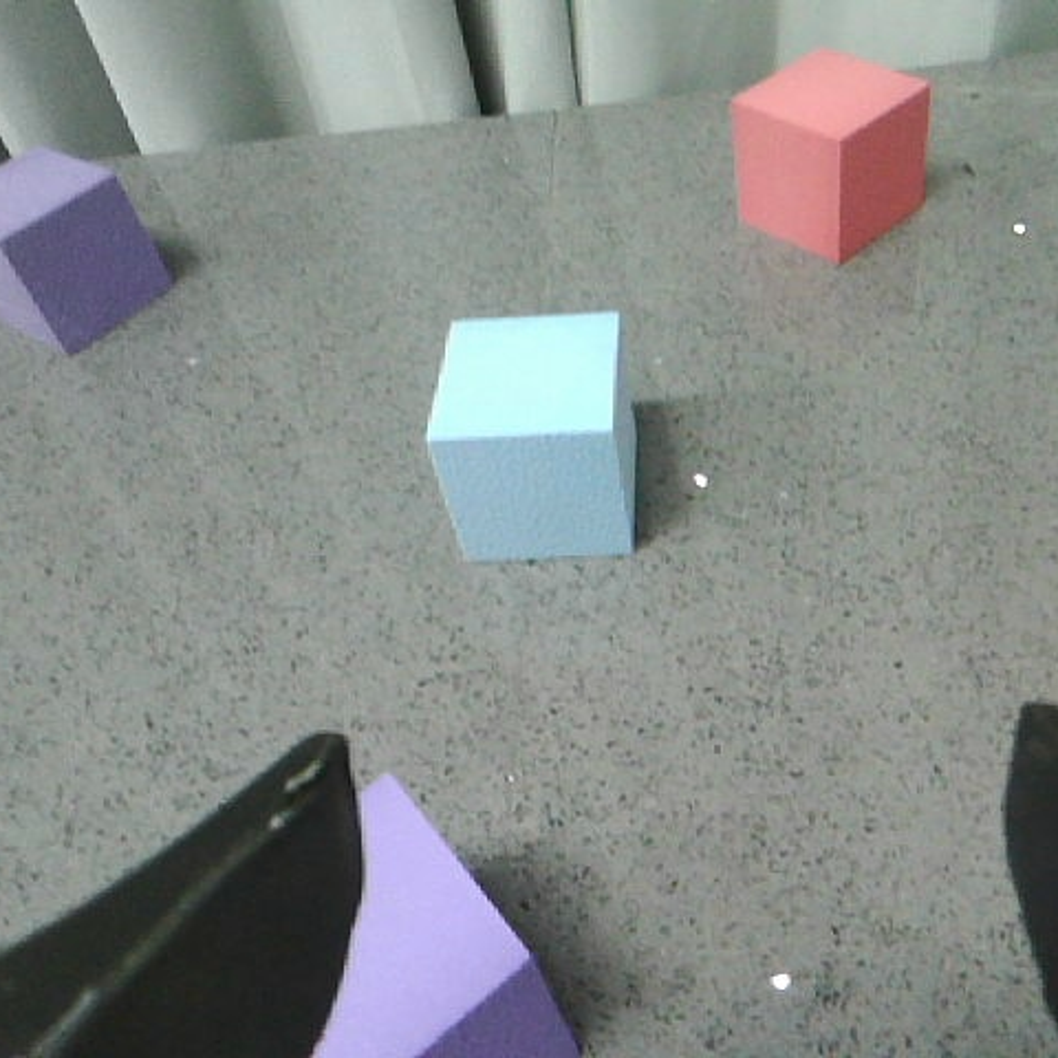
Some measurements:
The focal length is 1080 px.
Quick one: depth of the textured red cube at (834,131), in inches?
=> It's roughly 17.7 inches from the lens.
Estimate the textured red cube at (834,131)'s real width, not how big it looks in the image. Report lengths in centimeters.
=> Best guess: 8.3 centimeters.
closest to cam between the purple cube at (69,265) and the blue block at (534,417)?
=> The blue block is nearer.
